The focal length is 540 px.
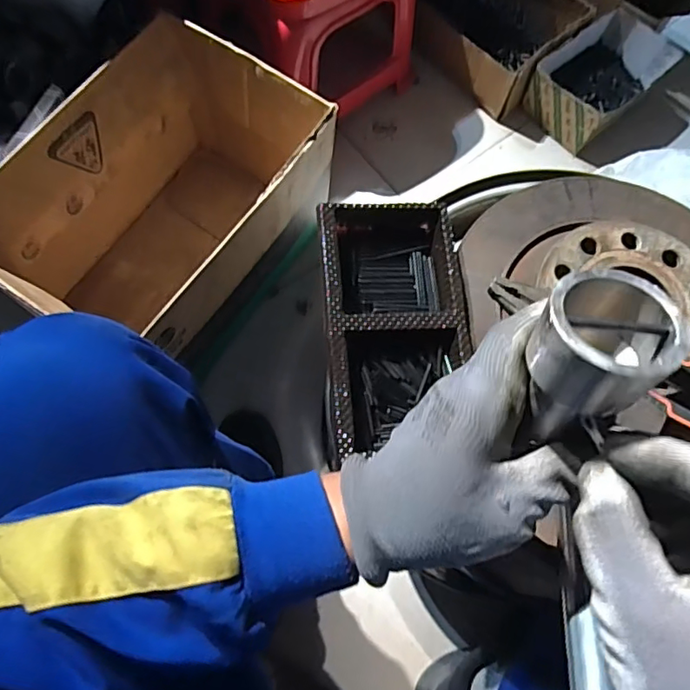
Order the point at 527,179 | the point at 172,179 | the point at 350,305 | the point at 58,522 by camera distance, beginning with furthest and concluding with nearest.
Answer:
1. the point at 172,179
2. the point at 527,179
3. the point at 350,305
4. the point at 58,522

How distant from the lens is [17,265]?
0.631 m

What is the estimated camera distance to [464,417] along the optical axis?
0.238 meters

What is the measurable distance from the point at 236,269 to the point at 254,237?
0.042m

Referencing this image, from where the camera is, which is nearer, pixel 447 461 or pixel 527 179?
pixel 447 461

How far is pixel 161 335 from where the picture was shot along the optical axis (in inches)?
21.55

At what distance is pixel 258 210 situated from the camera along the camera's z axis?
577mm

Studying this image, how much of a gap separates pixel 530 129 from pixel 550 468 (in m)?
0.838

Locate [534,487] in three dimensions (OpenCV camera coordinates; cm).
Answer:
(8.0, 6.0, 24.1)

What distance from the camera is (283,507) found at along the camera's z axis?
0.883ft

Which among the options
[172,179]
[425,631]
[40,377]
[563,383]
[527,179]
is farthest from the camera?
[172,179]

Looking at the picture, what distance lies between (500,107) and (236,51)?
490 mm

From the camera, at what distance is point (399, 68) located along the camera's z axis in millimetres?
837

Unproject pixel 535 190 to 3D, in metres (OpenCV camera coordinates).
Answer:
(0.175, -0.143, 0.507)

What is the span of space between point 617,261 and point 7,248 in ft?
2.055

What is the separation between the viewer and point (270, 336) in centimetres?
82.7

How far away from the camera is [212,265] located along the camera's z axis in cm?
55.6

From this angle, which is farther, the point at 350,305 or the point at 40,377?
the point at 350,305

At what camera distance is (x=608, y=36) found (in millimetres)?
916

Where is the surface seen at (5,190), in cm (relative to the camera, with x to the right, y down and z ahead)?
(-36.7, -16.6, 55.5)

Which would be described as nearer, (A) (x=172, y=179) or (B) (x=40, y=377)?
(B) (x=40, y=377)

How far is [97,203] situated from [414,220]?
44.2 cm

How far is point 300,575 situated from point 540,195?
15.88 inches
